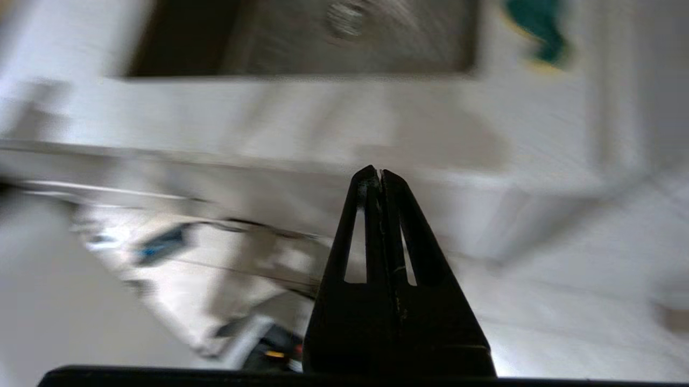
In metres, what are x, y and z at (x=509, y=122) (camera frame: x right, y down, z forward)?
(0.160, -0.070, 0.333)

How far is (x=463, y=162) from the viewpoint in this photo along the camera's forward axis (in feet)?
1.083

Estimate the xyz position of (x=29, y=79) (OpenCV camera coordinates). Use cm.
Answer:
(-53.6, -19.7, 58.9)

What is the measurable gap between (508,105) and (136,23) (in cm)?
57.4

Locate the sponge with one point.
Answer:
(540,26)

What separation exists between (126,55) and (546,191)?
1.987 feet

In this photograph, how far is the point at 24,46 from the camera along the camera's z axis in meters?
0.624

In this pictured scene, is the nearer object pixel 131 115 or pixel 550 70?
pixel 550 70

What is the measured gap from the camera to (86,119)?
1.690 feet

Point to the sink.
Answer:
(302, 37)

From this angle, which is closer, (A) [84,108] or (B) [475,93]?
(B) [475,93]

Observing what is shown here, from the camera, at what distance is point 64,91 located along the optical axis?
0.551 metres

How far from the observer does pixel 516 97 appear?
340 mm

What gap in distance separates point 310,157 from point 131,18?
1.442ft

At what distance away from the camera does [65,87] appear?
0.554 m

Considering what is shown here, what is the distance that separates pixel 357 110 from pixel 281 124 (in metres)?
0.092

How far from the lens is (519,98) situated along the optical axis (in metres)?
0.339

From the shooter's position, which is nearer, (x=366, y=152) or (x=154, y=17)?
(x=366, y=152)

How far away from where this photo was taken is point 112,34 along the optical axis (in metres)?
0.564
